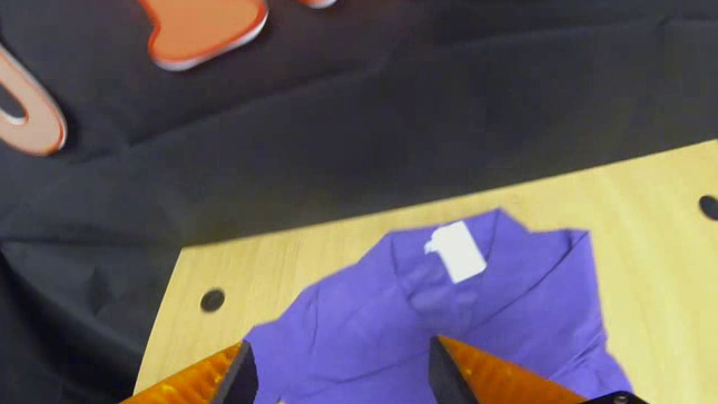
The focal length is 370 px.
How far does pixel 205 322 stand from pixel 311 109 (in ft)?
1.44

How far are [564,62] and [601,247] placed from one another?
282 mm

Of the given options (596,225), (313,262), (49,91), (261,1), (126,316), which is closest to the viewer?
(261,1)

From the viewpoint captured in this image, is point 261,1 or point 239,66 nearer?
point 261,1

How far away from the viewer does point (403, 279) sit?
46.7 cm

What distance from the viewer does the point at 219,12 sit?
23.3 cm

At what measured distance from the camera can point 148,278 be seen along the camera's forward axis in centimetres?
73.3

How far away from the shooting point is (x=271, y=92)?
0.32m

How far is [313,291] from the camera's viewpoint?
50.3 centimetres

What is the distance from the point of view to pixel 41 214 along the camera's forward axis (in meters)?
0.48

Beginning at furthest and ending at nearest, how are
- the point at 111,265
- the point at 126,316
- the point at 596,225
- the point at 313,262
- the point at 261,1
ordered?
the point at 126,316 > the point at 111,265 > the point at 313,262 > the point at 596,225 > the point at 261,1

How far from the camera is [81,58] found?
24.4cm

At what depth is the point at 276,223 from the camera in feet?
1.90

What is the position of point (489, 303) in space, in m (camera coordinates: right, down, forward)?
(0.163, 0.141, 0.407)

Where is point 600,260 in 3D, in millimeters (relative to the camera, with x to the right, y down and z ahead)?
(326, 88, 395)

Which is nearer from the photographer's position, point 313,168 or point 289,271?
point 313,168

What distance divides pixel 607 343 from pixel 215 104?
0.53 m

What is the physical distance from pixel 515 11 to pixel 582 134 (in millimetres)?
245

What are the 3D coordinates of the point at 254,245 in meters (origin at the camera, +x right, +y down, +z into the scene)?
(-0.193, 0.092, 0.639)

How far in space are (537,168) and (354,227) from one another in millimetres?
310

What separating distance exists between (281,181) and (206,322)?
12.18 inches

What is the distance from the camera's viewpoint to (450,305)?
0.42 meters

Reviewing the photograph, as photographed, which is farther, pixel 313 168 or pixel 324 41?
pixel 313 168
